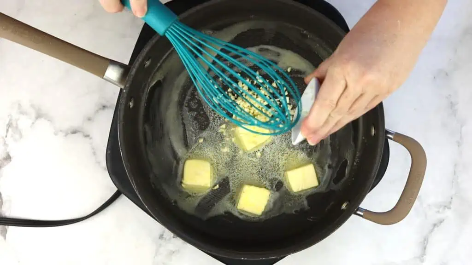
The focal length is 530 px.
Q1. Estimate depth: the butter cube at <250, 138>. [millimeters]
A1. Its depth is about 583 millimeters.

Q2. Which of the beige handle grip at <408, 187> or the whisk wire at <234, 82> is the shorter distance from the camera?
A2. The beige handle grip is nearer the lens.

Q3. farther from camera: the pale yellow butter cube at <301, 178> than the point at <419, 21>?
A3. Yes

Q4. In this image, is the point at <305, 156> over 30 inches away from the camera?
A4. No

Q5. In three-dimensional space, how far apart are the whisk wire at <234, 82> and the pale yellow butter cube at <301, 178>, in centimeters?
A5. It's about 13.4 centimeters.

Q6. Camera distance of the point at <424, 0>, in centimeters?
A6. Roughly 44.1 centimeters from the viewpoint.

